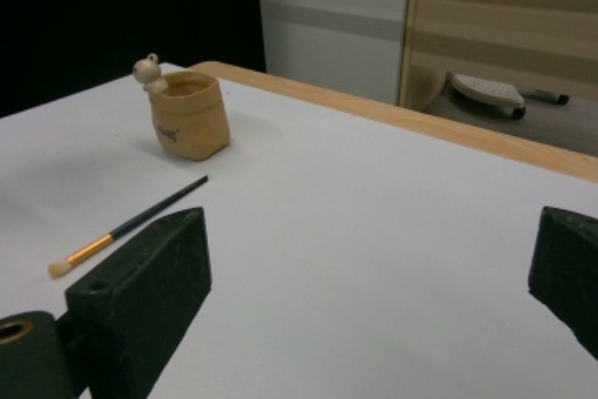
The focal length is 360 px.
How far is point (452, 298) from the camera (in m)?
0.26
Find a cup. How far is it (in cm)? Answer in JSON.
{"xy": [188, 115], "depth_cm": 36.9}
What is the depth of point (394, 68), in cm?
150.8
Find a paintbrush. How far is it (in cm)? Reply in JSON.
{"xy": [125, 225], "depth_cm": 31.7}
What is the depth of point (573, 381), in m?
0.21
